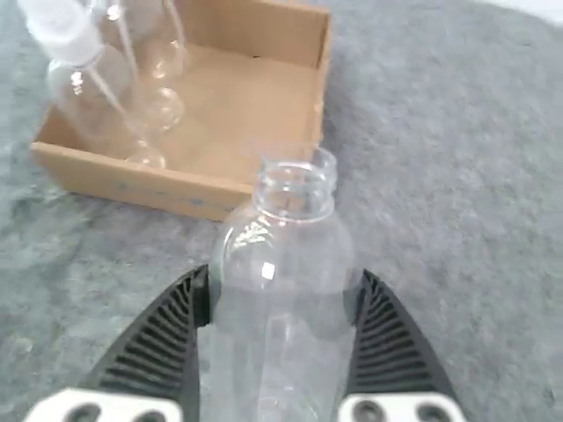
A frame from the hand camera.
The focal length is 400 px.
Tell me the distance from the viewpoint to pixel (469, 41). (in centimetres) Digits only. 36.6
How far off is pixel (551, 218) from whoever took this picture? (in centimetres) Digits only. 29.0
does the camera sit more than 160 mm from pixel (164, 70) yes
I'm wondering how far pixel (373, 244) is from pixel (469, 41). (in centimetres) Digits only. 23.0
